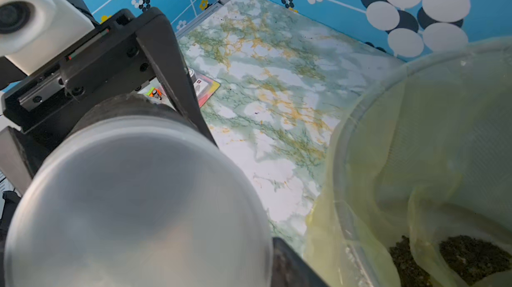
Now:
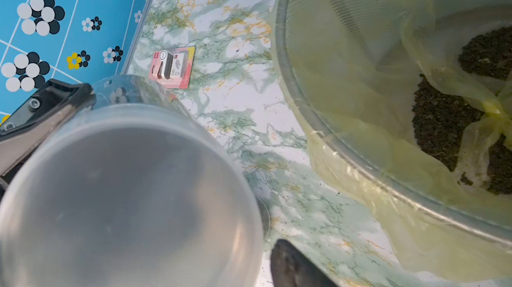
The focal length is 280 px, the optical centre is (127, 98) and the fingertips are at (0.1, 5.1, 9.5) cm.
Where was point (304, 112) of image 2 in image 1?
[339, 208]
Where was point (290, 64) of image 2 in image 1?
[346, 159]
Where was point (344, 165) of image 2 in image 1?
[357, 275]
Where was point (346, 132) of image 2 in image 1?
[370, 249]
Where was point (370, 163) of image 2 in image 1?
out of view
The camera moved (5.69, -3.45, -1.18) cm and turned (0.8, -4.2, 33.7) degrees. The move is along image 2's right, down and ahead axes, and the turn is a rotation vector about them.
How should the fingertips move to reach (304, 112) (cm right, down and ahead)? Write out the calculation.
Match in image 1: (339, 208)
Lens distortion: small
Corrected for the turn = (339, 208) rotated by (-0.8, 4.2, -33.7) degrees = (402, 68)
Parallax in x = 402 - 304 = 98 px
Pixels from centre = 402 - 127 = 275 px
Depth = (focal length * move right - pixels from centre * move ahead) / parallax = (280 * 5.69 - 275 * (-1.18)) / 98 = (1593.2 - (-324.5)) / 98 = 1917.7 / 98 = 19.6 cm
Right of the camera = (x - centre x) * depth / focal length = (304 - 127) * 19.6 / 280 = 12.4 cm
Down from the camera = (y - centre y) * depth / focal length = (112 - 98) * 19.6 / 280 = 1.0 cm
From the fingertips = (right, down, depth) - fingertips = (12.4, 1.0, 19.6) - (0.1, 5.1, 9.5) = (12.3, -4.1, 10.1) cm
Would closing now pinch that exact spot? no
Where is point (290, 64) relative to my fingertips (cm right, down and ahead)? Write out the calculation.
Match in image 1: (346, 159)
Lens distortion: small
Corrected for the turn = (346, 159) rotated by (-0.8, 4.2, -33.7) degrees = (378, 20)
Parallax in x = 378 - 290 = 88 px
Pixels from centre = 378 - 127 = 251 px
Depth = (focal length * move right - pixels from centre * move ahead) / parallax = (280 * 5.69 - 251 * (-1.18)) / 88 = (1593.2 - (-296.18)) / 88 = 1889.38 / 88 = 21.5 cm
Right of the camera: about 12.4 cm
Down from the camera: about -2.4 cm
From the fingertips = (right, down, depth) - fingertips = (12.4, -2.4, 21.5) - (0.1, 5.1, 9.5) = (12.3, -7.5, 12.0) cm
Would closing now pinch that exact spot? no
